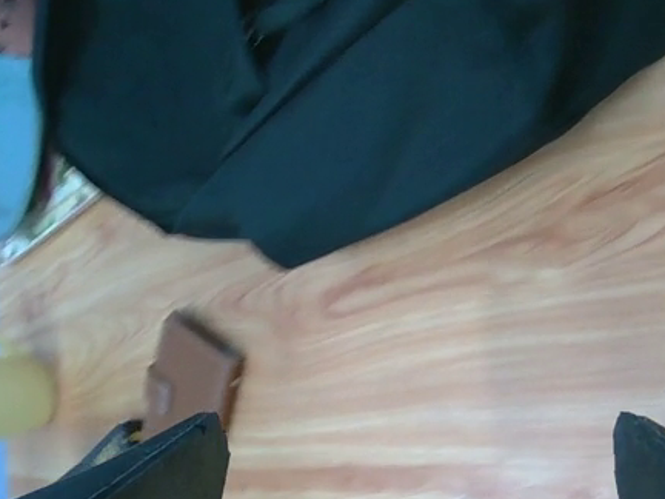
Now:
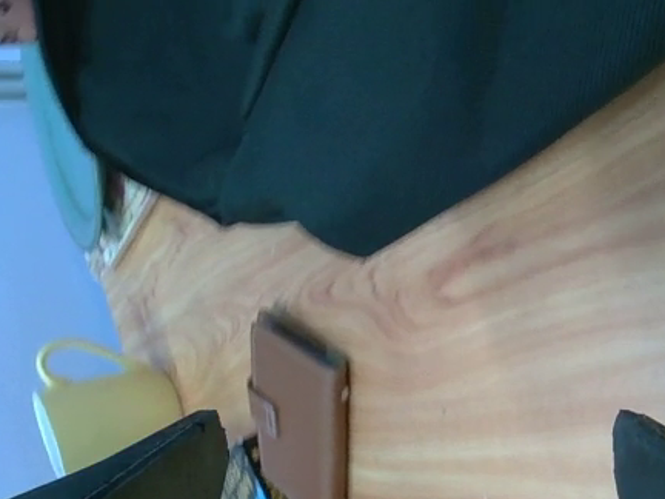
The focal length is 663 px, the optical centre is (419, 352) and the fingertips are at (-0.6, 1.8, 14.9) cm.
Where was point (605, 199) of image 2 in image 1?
[449, 256]
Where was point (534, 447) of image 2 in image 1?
[378, 421]
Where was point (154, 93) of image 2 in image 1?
[136, 125]
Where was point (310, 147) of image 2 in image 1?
[272, 185]
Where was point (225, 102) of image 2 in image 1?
[196, 144]
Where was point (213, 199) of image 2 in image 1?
[172, 211]
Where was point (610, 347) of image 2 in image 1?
[435, 351]
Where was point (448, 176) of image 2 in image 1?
[358, 221]
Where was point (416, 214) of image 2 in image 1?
[329, 244]
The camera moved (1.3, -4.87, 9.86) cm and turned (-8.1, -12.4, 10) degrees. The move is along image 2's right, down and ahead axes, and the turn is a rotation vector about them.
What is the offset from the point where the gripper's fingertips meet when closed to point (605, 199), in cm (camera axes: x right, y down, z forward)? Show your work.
Match in image 1: (449, 256)
Lens distortion: small
Without the rotation = (449, 256) rotated by (8.1, 12.4, -10) degrees = (572, 136)
Shift in y = 136 - 199 = -63 px
Pixels from centre = 136 - 352 = -216 px
Depth = (focal length * move down - pixels from centre * move ahead) / shift = (663 * (-4.87) - (-216) * 9.86) / (-63) = (-3228.81 - (-2129.76)) / (-63) = -1099.05 / (-63) = 17.4 cm
Right of the camera = (x - centre x) * depth / focal length = (605 - 419) * 17.4 / 663 = 4.9 cm
Down from the camera = (y - centre y) * depth / focal length = (199 - 352) * 17.4 / 663 = -4.0 cm
Offset = (right, down, depth) - fingertips = (4.9, -4.0, 17.4) - (-0.6, 1.8, 14.9) = (5.5, -5.8, 2.5) cm
Is that point where the fingertips would close? no
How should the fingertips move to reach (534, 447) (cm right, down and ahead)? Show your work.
Match in image 1: (378, 421)
Lens distortion: small
Without the rotation = (378, 421) rotated by (8.1, 12.4, -10) degrees = (526, 321)
Shift in y = 321 - 447 = -126 px
Pixels from centre = 321 - 352 = -31 px
Depth = (focal length * move down - pixels from centre * move ahead) / shift = (663 * (-4.87) - (-31) * 9.86) / (-126) = (-3228.81 - (-305.66)) / (-126) = -2923.15 / (-126) = 23.2 cm
Right of the camera = (x - centre x) * depth / focal length = (534 - 419) * 23.2 / 663 = 4.0 cm
Down from the camera = (y - centre y) * depth / focal length = (447 - 352) * 23.2 / 663 = 3.3 cm
Offset = (right, down, depth) - fingertips = (4.0, 3.3, 23.2) - (-0.6, 1.8, 14.9) = (4.6, 1.5, 8.3) cm
Is that point where the fingertips would close? no
